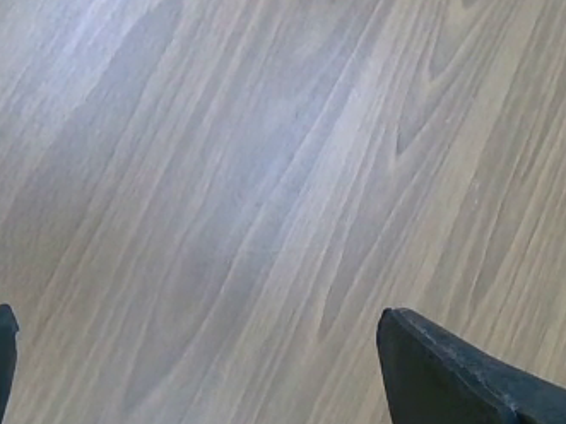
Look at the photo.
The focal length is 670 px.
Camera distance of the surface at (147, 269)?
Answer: 282 mm
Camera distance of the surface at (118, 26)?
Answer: 287 mm
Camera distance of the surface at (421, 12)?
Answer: 351 mm
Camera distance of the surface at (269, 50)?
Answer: 315 mm
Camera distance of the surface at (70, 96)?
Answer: 276 mm
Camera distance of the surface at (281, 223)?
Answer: 310 mm
